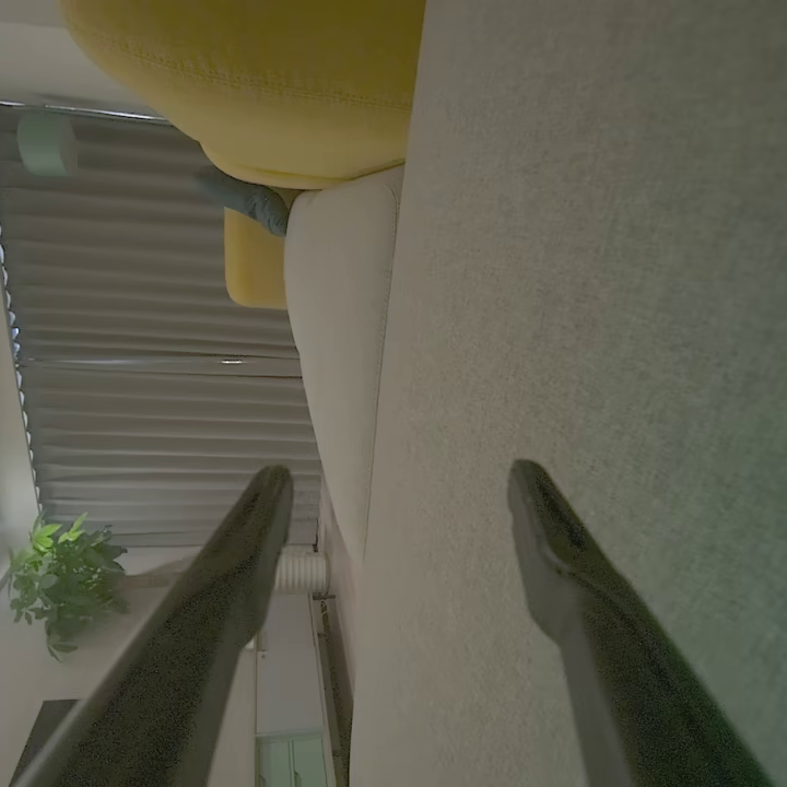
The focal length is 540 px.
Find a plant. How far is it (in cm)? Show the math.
Pixel: (66, 585)
Edge pixels: (30, 533), (97, 619)
Size in the image = √((97 - 30)² + (619 - 533)²) = 109 px
Real size ≈ 69.7 cm
Depth = focal length × real size / size in the image = 540 × 69.7 / 109 = 345.3 cm
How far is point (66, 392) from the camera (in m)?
3.686
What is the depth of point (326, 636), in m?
3.239
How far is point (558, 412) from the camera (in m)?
0.168
